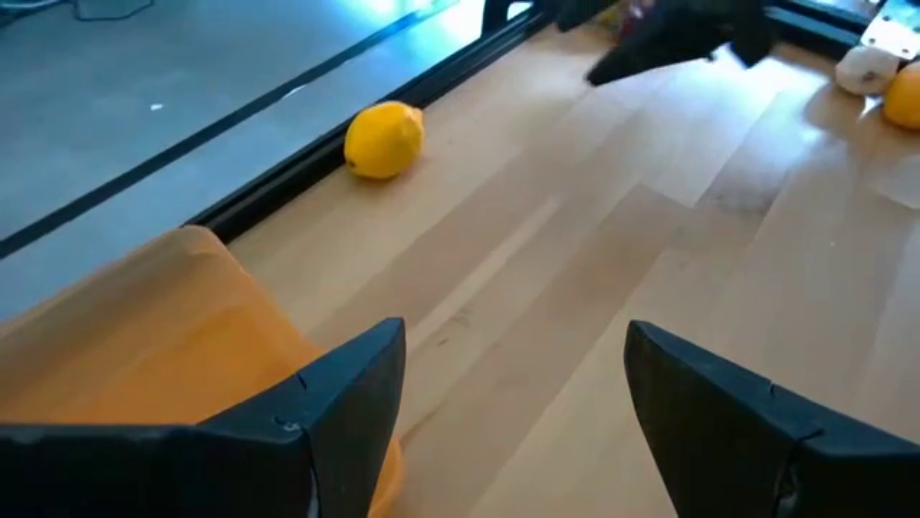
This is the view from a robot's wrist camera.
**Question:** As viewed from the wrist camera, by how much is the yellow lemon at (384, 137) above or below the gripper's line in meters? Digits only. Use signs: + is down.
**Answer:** -0.025

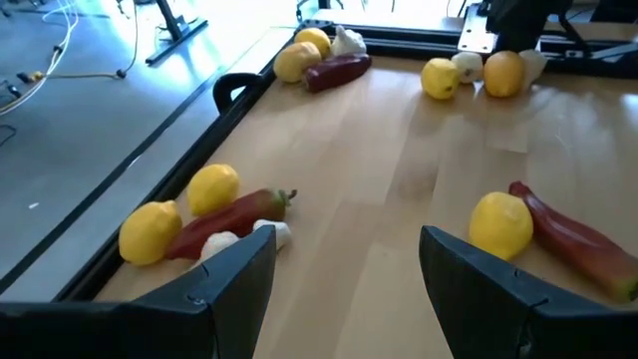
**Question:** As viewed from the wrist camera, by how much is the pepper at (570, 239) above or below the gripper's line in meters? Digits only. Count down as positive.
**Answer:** +0.083

